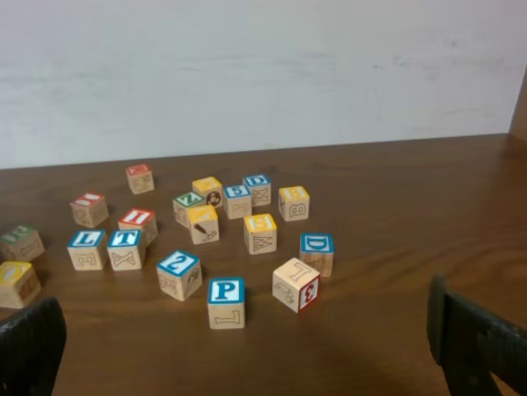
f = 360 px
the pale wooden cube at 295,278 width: 4.2 cm
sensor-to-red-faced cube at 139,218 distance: 39.8 cm
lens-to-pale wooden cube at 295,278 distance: 30.8 cm
